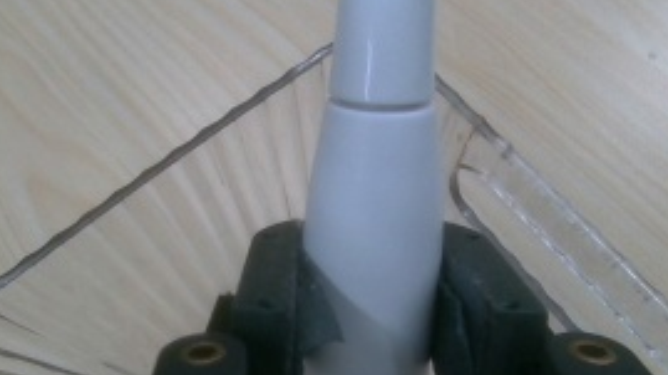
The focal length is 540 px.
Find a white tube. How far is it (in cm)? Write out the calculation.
Location: (376, 197)
Edge pixels: (306, 225), (440, 232)
Apparent span = √((440 − 306)² + (232 − 225)²) = 134 px
True span ≈ 2.1 cm
Depth = focal length × true span ÷ apparent span = 540 × 2.1 ÷ 134 = 8.5 cm
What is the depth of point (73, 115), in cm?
23.3
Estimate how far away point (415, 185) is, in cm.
8.1
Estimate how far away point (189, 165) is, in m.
0.220
